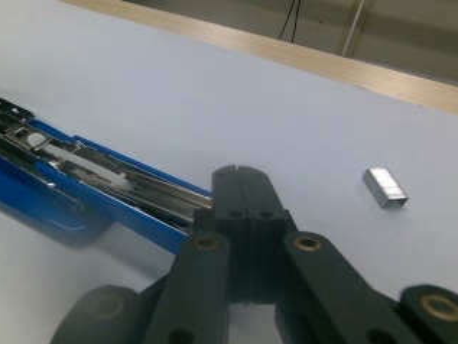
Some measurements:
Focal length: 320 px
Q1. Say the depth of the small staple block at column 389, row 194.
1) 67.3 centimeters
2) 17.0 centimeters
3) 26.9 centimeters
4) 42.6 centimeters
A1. 2)

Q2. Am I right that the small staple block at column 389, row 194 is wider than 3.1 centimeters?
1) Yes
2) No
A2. 2)

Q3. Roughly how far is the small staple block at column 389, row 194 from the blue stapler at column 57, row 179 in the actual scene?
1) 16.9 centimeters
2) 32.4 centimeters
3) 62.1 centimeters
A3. 1)

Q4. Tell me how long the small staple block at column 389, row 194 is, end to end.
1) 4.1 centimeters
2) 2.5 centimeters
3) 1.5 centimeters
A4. 2)

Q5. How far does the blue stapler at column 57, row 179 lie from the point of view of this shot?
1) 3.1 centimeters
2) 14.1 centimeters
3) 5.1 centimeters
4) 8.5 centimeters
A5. 2)

